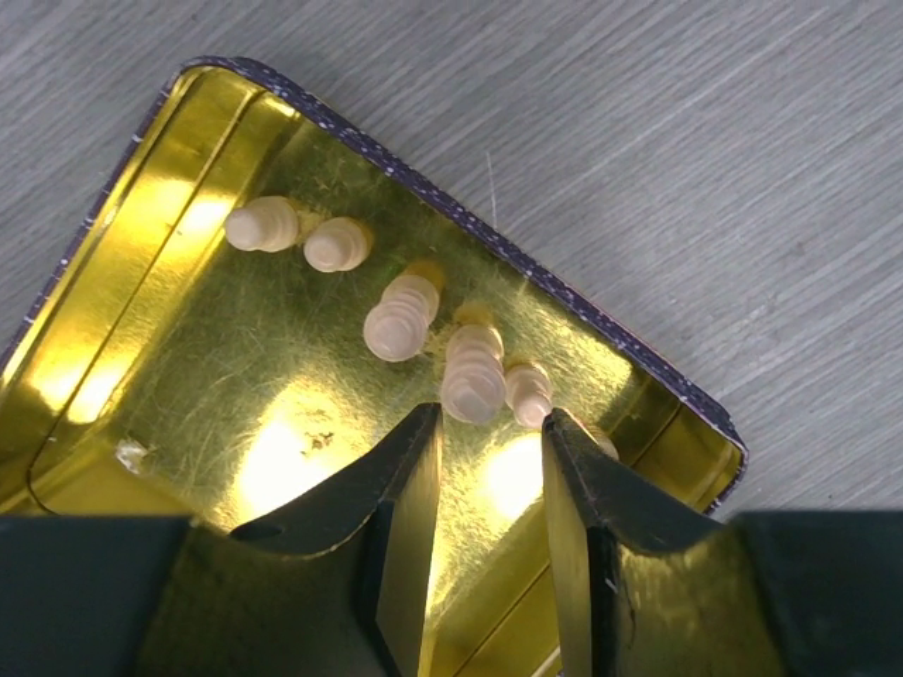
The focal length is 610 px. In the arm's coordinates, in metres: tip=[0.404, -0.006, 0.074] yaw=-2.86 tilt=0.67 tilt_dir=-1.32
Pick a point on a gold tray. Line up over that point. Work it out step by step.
Gold tray: pixel (189, 394)
Where the gripper would land: (488, 413)
Gap right in the image ≈ -0.100 m
Gap up in the image ≈ -0.010 m (as if seen from straight overhead; perspective puts the point's pixel above the landing spot)
Image right, in the arm's axes = (cos(yaw), sin(yaw)) = (cos(-2.86), sin(-2.86)) = (-0.961, -0.278)
Image up, in the arm's axes = (-sin(yaw), cos(yaw)) = (0.278, -0.961)
Move = gap right * image right + gap up * image up = -0.100 * (-0.961, -0.278) + (-0.010) * (0.278, -0.961) = (0.093, 0.037) m
Target = tip + move = (0.404, -0.006) + (0.093, 0.037) = (0.497, 0.031) m
Length of the move = sqrt(0.093^2 + 0.037^2) = 0.100 m
Lined up already (within 0.02 m)? 0.100 >= 0.02, so no
